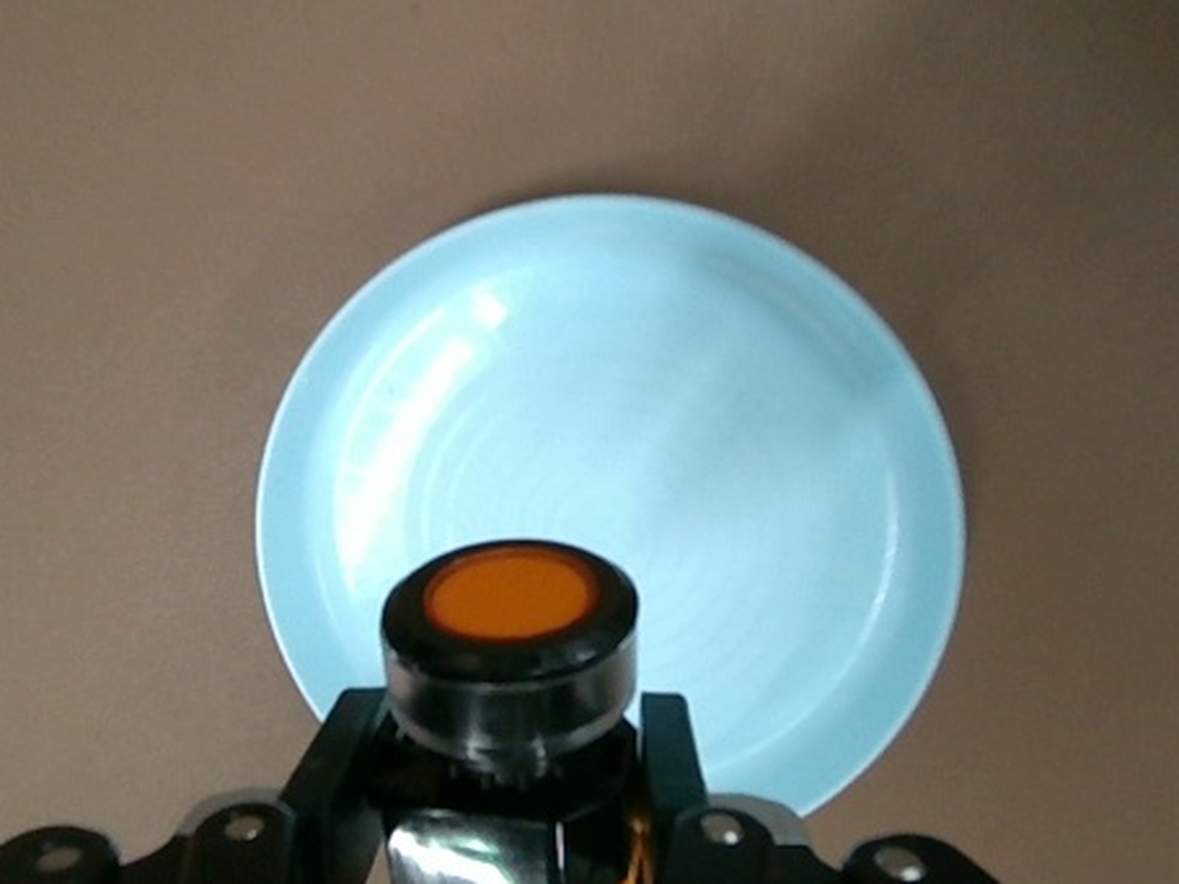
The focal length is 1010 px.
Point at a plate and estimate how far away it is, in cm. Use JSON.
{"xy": [634, 378], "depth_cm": 26.5}
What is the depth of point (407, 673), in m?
0.128
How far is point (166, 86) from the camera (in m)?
0.266
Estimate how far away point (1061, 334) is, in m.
0.265
